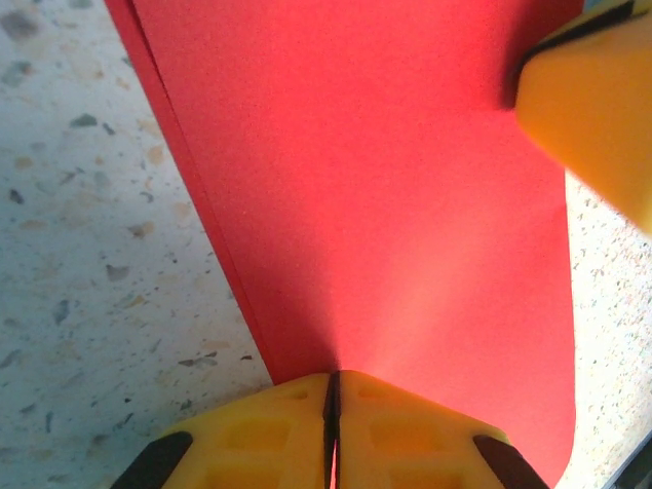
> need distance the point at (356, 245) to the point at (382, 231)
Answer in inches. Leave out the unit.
0.3
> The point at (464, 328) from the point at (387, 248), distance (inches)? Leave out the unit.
1.7
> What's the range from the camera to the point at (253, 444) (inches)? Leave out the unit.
2.8
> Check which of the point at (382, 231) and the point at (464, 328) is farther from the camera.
point at (464, 328)
